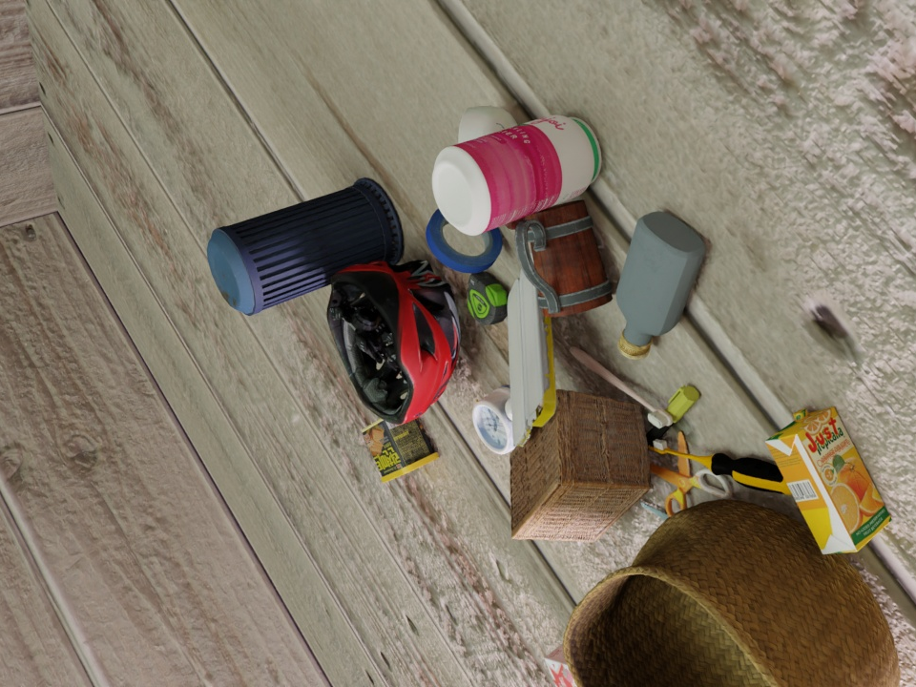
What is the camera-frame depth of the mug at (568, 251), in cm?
93.5
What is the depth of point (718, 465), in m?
0.900
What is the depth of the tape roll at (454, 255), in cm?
107.6
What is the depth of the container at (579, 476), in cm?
103.0
